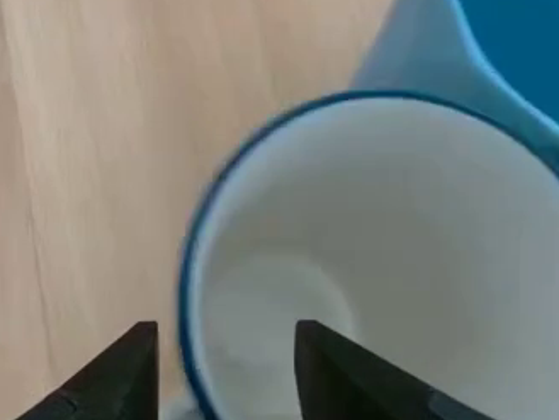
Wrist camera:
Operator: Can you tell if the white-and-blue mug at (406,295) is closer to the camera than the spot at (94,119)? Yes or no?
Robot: yes
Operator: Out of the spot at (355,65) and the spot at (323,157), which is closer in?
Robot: the spot at (323,157)
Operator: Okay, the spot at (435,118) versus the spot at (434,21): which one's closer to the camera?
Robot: the spot at (435,118)
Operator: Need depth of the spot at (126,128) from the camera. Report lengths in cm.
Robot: about 21.2 centimetres
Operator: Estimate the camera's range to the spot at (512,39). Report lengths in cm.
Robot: about 20.4 centimetres
